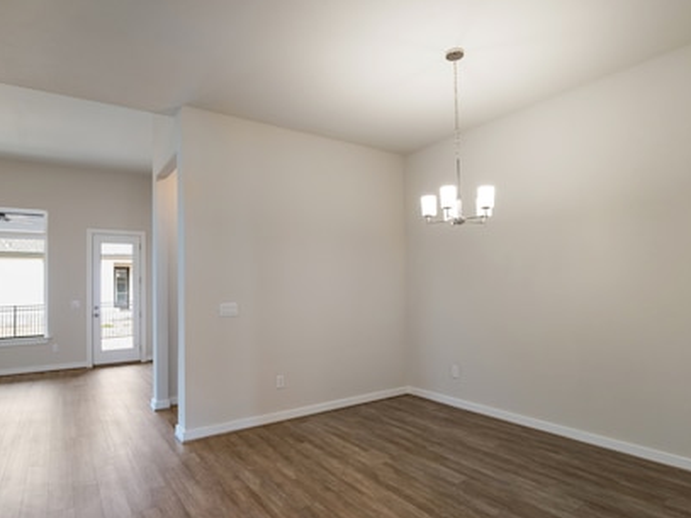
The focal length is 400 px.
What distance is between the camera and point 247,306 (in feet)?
13.3

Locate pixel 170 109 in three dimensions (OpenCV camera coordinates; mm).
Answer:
(-1671, -1394, 4000)

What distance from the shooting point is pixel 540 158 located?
3920 millimetres

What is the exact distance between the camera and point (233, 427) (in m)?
3.79

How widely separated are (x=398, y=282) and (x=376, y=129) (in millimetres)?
1872

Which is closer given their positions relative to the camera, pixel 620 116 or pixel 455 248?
pixel 620 116

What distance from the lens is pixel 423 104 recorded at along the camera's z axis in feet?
13.1

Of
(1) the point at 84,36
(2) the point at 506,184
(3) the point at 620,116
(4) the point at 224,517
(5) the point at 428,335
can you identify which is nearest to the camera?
(4) the point at 224,517

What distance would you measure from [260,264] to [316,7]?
7.61ft

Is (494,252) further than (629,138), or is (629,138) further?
(494,252)

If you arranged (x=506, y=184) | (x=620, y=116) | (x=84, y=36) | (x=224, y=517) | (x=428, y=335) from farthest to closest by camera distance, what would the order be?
(x=428, y=335) → (x=506, y=184) → (x=620, y=116) → (x=84, y=36) → (x=224, y=517)

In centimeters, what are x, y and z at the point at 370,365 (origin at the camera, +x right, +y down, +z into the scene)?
(32, 136, 486)

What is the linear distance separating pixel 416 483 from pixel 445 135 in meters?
3.71

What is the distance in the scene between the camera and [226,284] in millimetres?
3959

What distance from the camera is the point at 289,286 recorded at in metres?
4.33

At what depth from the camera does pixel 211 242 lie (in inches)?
154

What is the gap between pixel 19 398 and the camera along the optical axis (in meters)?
4.95

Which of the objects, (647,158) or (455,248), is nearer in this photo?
(647,158)

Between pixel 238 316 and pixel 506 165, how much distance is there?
10.2ft

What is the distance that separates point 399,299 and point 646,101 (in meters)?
3.09

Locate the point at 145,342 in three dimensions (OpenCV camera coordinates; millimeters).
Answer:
(-3831, 1635, 7502)

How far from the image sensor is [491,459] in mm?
3072

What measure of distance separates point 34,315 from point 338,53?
269 inches
